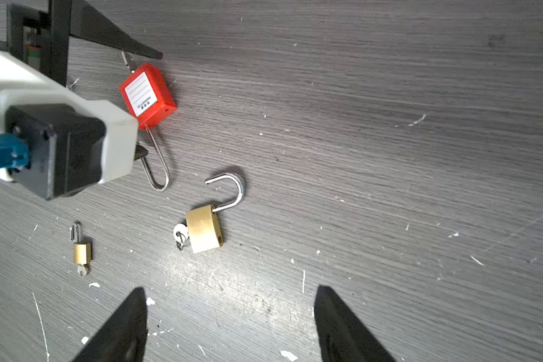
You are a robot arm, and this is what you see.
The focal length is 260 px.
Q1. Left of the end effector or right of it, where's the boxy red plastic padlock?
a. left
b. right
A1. a. left

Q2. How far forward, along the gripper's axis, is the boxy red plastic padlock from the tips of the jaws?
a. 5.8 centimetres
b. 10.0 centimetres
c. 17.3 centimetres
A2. c. 17.3 centimetres

